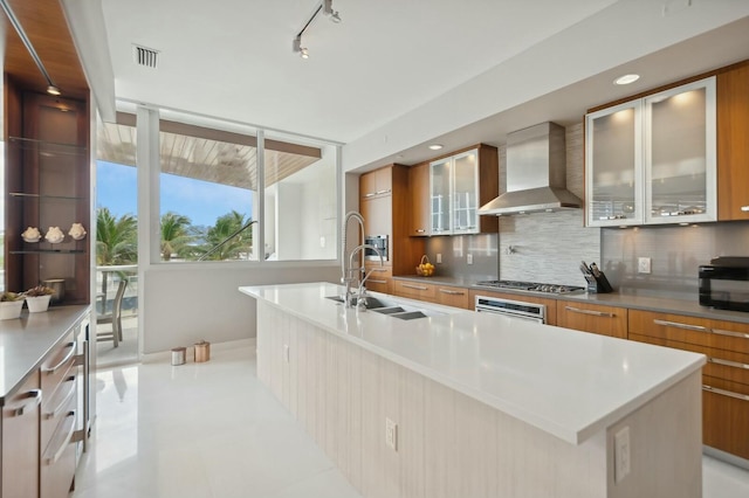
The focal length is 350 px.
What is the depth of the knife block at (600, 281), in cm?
290.1
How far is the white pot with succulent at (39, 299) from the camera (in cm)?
203.3
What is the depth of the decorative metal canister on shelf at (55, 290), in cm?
222.1
